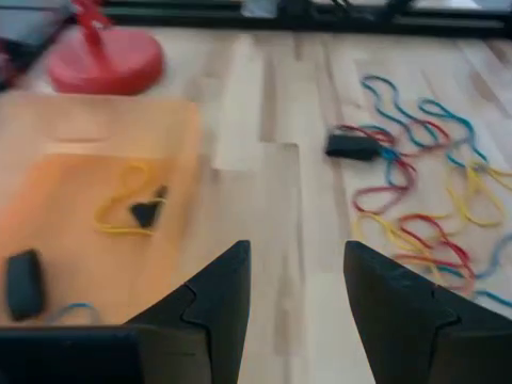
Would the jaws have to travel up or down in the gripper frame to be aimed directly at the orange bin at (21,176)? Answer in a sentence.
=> In the end effector's frame, the vertical direction toward the orange bin at (21,176) is down.
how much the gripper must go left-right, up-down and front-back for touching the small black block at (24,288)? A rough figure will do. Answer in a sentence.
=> That's 179 mm to the left, 86 mm down and 103 mm forward.
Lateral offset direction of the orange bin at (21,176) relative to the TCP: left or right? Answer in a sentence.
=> I'd say left.
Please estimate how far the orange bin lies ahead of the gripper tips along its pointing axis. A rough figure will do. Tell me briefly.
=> About 219 mm.
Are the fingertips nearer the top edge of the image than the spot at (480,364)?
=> Yes.
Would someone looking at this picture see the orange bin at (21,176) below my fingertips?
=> No.
